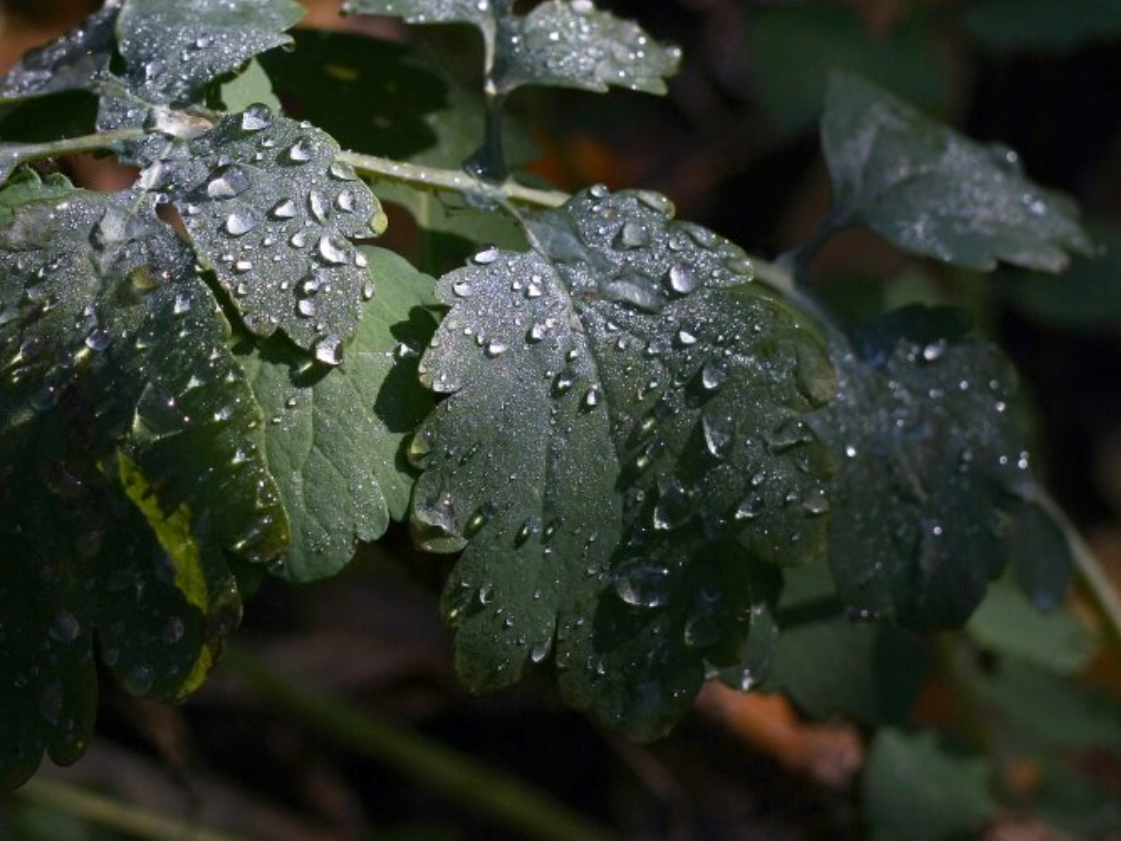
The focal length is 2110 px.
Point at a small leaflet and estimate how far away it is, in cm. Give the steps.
Location: (618, 454)
Edges: (603, 720), (628, 192)
Apparent span = √((628 - 603)² + (720 - 192)²) = 529 px
Physical span ≈ 5.1 cm
Depth = focal length · physical span / apparent span = 2110 · 5.1 / 529 = 20.3 cm
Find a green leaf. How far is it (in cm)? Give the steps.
Location: (61, 482)
Edges: (10, 784), (111, 195)
Apparent span = √((111 - 10)² + (784 - 195)²) = 598 px
Physical span ≈ 5.5 cm
Depth = focal length · physical span / apparent span = 2110 · 5.5 / 598 = 19.4 cm
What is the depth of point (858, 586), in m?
0.228
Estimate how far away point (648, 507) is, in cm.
20.3
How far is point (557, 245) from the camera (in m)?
0.211
